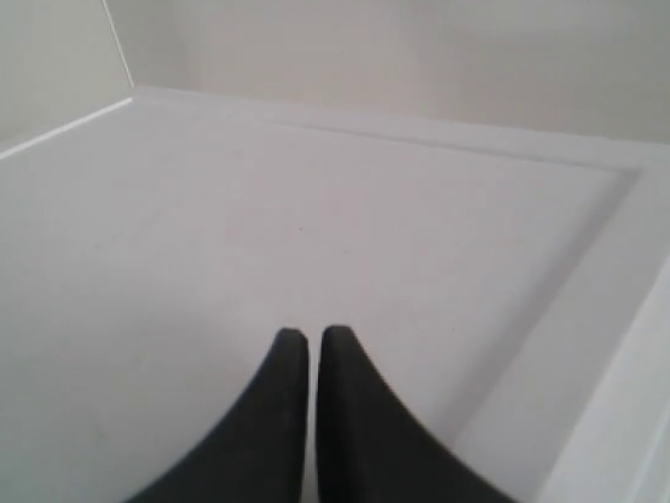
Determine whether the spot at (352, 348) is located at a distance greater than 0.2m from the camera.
No

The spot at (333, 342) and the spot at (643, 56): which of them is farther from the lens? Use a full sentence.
Of the spot at (333, 342) and the spot at (643, 56), the one farther from the camera is the spot at (643, 56).

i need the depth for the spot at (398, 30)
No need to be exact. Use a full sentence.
From the look of it, the spot at (398, 30) is 0.52m from the camera.

